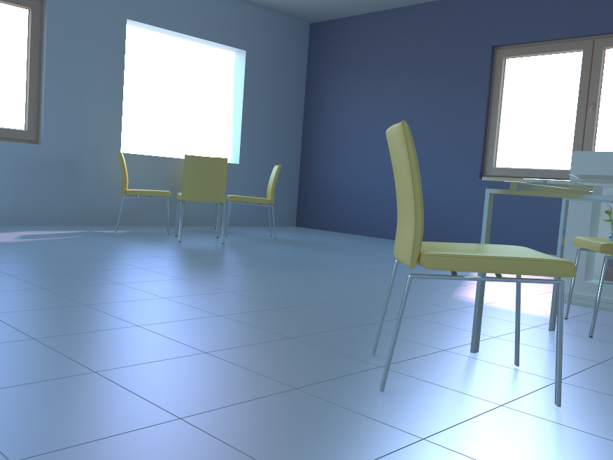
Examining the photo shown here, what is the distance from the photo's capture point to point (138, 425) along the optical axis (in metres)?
1.29

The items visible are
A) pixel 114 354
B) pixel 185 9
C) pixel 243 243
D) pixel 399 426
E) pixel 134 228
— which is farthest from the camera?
pixel 185 9

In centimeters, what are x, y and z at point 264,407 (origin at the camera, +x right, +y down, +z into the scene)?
(-10, 41, 144)

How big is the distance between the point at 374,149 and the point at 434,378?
536 centimetres

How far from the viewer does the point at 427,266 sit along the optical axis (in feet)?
5.18

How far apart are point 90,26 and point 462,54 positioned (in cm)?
356

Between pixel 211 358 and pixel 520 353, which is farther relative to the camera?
pixel 520 353

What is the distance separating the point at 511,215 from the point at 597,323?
314 centimetres

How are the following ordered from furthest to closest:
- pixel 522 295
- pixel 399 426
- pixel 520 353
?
pixel 522 295 > pixel 520 353 > pixel 399 426

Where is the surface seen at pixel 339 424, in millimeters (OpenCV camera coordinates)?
(72, 431, 1368)

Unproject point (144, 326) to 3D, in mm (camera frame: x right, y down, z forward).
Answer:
(-556, 332, 2127)

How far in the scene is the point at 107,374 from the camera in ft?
5.24

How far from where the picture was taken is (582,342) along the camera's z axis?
237 centimetres

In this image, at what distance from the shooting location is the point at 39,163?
216 inches

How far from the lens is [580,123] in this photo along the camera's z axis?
5422mm

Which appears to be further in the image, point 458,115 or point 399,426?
point 458,115

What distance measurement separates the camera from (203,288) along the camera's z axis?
9.65ft

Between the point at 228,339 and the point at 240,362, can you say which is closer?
the point at 240,362

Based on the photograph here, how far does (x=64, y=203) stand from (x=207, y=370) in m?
4.48

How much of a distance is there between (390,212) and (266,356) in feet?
16.6

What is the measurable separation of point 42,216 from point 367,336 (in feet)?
13.9

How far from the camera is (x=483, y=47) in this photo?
6.02 meters

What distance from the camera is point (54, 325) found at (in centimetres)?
205
